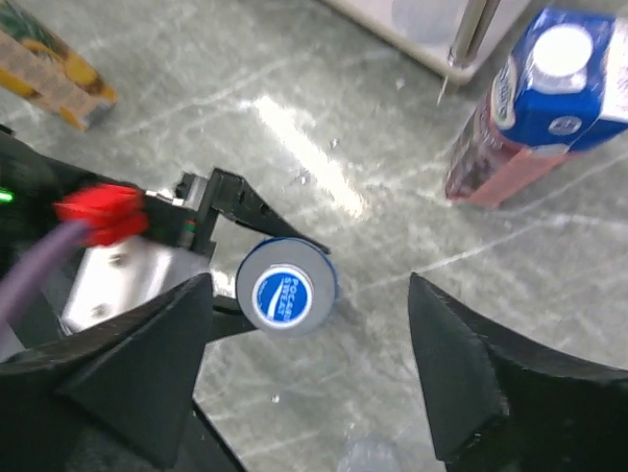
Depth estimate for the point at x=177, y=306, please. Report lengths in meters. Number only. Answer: 0.116
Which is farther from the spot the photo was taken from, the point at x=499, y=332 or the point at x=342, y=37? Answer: point at x=342, y=37
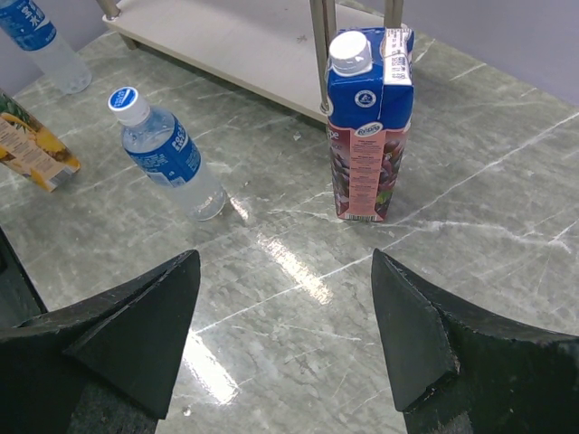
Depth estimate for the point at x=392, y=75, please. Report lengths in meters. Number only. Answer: 0.260
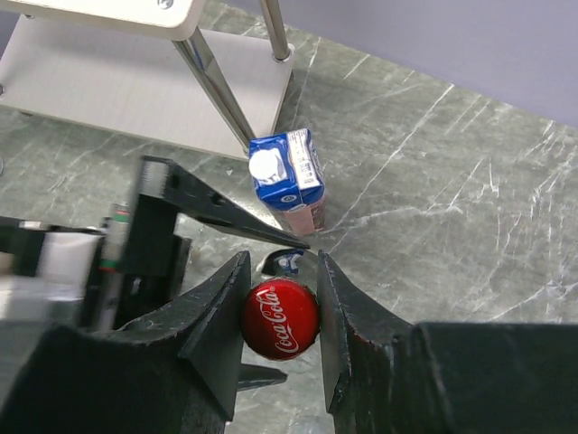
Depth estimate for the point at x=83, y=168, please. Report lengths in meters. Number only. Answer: 0.627
